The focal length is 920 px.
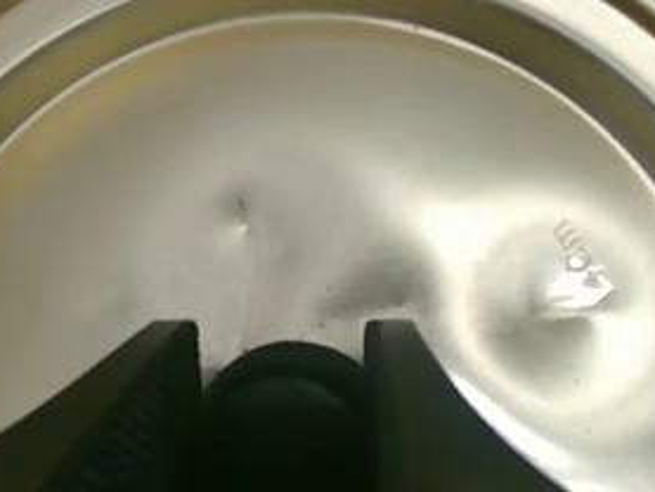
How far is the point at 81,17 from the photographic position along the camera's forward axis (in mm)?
141

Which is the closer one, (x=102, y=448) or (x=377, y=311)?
(x=102, y=448)

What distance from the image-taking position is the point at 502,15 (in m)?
0.14

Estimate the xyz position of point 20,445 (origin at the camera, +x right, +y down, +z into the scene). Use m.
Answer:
(-0.029, 0.018, 0.091)

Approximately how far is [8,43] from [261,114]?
40mm

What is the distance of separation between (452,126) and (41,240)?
66mm

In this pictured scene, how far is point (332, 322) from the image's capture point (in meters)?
0.14

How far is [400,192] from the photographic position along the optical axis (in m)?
0.14

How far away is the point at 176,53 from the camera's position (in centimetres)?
14.6

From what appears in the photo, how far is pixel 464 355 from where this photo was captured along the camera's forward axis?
13.9 cm

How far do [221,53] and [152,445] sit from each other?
0.214ft

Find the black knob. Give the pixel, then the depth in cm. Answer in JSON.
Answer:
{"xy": [282, 474], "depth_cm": 11.8}

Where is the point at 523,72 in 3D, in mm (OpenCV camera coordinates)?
(31, -28, 142)

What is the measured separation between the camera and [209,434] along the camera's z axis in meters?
0.12

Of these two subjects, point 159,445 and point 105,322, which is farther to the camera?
point 105,322

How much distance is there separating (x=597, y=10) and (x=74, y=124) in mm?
84

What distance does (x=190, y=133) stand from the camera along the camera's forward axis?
0.14 meters
